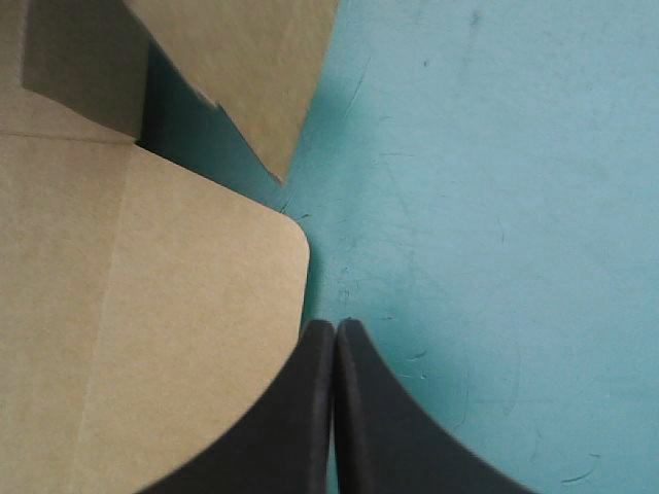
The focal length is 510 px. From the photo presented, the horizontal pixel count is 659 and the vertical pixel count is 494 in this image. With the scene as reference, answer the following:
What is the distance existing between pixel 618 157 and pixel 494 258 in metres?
0.08

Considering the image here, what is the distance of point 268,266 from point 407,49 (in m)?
0.14

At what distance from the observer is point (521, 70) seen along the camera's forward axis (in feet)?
0.89

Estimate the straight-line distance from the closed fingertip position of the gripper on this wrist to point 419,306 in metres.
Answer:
0.14

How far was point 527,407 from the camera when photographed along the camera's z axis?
0.784 feet

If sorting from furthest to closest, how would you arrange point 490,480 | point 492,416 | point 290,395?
point 492,416 > point 290,395 > point 490,480

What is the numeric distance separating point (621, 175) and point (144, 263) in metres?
0.25

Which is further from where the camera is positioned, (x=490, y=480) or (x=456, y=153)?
(x=456, y=153)

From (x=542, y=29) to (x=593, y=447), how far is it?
21.0 cm

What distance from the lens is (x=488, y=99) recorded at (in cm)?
27.1

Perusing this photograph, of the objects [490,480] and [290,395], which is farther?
[290,395]

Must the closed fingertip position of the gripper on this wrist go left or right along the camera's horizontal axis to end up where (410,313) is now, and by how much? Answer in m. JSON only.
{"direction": "right", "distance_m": 0.039}

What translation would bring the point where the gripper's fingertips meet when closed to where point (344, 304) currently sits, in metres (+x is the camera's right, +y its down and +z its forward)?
(0.007, 0.009, 0.137)

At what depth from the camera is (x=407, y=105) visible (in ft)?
0.91

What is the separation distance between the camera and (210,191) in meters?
0.27

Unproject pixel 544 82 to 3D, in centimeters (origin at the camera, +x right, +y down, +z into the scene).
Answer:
(11.3, -7.4, 26.9)

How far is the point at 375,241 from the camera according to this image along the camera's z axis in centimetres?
26.4

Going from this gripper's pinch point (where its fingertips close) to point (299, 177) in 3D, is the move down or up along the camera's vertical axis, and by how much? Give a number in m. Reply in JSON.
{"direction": "up", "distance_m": 0.057}

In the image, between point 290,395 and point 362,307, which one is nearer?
point 290,395

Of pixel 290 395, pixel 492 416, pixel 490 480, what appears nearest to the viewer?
pixel 490 480

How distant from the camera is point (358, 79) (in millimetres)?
283

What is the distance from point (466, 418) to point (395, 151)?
0.449 ft

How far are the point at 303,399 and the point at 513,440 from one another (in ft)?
0.63

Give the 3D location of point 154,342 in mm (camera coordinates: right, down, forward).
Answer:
(-88, 61, 260)

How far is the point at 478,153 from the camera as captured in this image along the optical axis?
26.6 cm

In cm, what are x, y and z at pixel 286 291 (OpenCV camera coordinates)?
(-2.1, 3.5, 25.7)

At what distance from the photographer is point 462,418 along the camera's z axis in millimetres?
241
